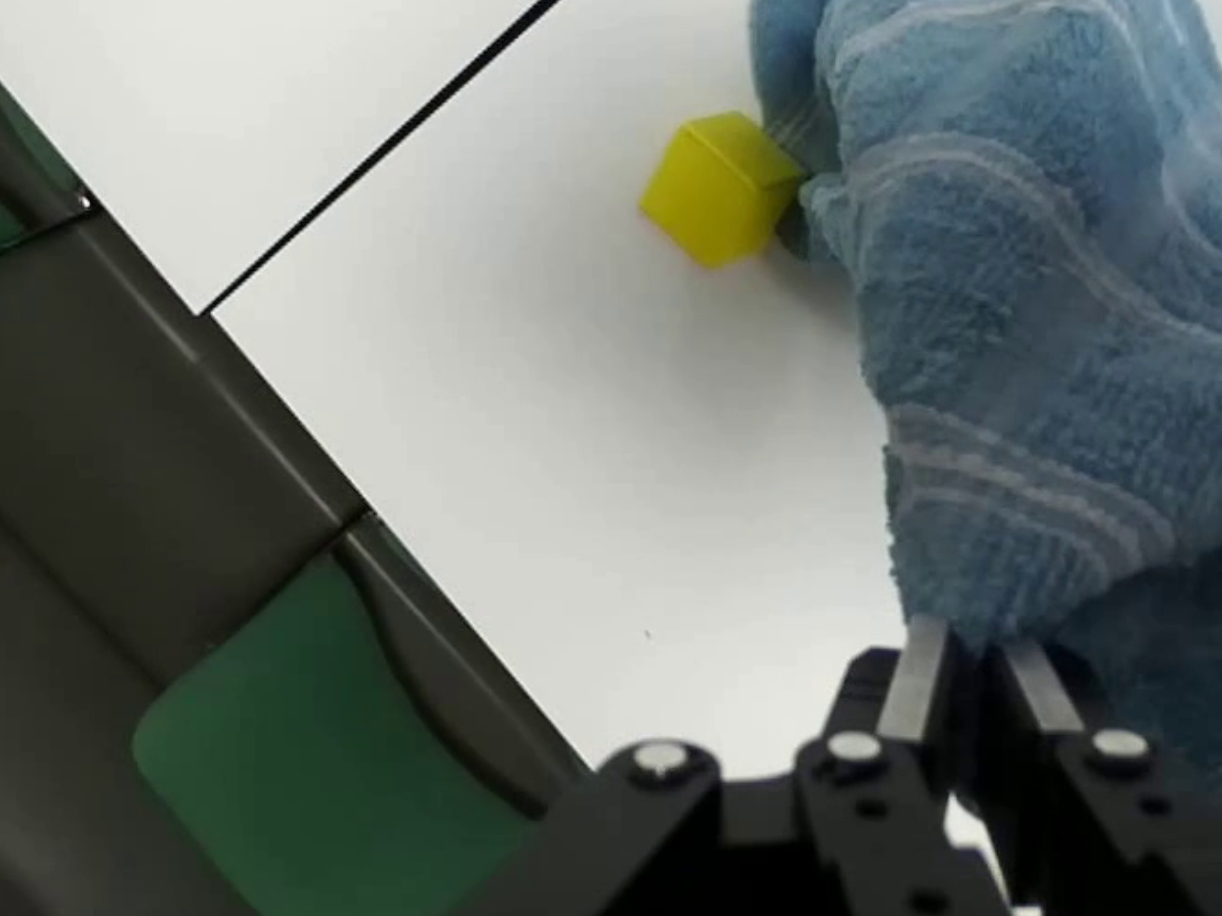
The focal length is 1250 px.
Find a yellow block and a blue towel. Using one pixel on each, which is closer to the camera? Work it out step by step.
Yellow block: pixel (719, 196), depth ≈ 59.1 cm
Blue towel: pixel (1142, 490), depth ≈ 16.6 cm
Depths: 16.6 < 59.1
Closer to the camera: blue towel
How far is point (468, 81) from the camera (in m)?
0.652
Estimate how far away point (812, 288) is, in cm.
64.6
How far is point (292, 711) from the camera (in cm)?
118.9
